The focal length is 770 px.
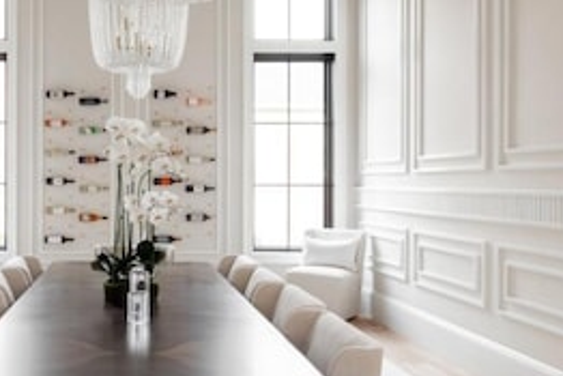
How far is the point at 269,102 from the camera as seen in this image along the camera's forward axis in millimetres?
6897

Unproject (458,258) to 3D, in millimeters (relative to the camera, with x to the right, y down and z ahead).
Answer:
(1034, 421, 5004)

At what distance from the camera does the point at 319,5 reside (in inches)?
276

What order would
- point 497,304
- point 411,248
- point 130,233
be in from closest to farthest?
point 130,233 → point 497,304 → point 411,248

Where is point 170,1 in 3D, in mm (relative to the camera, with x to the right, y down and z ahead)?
(-392, -665, 2679)

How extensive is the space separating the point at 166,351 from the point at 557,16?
2.89 meters

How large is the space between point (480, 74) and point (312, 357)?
3.02 metres

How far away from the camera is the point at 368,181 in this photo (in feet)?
21.9

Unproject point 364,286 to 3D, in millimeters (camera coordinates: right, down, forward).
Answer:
(635, 799, 6579)

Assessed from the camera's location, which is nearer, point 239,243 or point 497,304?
point 497,304

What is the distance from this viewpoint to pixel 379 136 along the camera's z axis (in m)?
6.42

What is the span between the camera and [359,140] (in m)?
6.90

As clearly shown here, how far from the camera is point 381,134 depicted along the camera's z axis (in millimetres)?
6371

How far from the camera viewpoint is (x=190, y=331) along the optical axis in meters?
2.19

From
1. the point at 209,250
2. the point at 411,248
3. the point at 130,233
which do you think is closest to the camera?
the point at 130,233

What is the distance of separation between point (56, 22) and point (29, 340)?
496 cm

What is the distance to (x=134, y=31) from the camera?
4.05m

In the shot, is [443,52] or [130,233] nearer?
[130,233]

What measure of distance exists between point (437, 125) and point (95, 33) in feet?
7.65

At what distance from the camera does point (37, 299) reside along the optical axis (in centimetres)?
263

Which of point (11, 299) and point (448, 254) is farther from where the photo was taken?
point (448, 254)

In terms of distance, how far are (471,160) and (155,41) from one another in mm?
2071

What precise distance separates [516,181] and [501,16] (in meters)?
0.91
